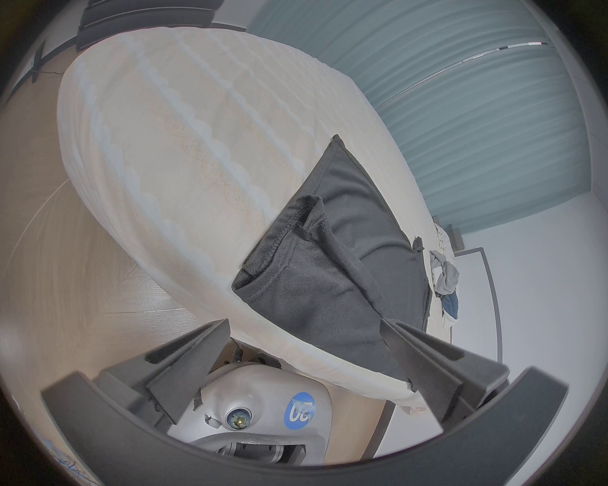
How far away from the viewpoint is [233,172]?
13.4 cm

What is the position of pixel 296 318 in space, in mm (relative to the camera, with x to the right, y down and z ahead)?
(-6, 67, 138)

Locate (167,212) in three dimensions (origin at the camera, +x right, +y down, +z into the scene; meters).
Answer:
(-0.100, -0.023, 0.100)

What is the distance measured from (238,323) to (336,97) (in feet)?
2.00

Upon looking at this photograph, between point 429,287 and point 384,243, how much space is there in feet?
1.29

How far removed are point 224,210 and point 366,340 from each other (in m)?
0.23

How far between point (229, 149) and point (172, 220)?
0.08m

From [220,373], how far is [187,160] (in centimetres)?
37.1

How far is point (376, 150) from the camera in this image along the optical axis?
1.554 ft

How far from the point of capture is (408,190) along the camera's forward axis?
700 millimetres

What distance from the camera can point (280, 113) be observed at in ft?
0.65

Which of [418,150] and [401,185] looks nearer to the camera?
[401,185]

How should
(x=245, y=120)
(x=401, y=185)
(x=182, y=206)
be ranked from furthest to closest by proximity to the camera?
1. (x=401, y=185)
2. (x=245, y=120)
3. (x=182, y=206)

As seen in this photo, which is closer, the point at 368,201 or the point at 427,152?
the point at 368,201

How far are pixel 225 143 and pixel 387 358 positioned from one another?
373 mm

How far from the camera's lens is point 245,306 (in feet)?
0.42

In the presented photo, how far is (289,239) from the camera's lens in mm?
151

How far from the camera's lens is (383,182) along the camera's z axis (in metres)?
0.42

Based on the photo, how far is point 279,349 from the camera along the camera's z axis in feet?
0.54

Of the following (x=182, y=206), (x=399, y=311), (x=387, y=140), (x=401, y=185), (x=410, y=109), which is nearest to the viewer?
(x=182, y=206)

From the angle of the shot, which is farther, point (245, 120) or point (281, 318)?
point (245, 120)

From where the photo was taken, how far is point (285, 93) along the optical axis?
22.1cm

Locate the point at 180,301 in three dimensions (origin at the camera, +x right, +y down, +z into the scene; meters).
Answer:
(-0.134, 0.064, 0.148)
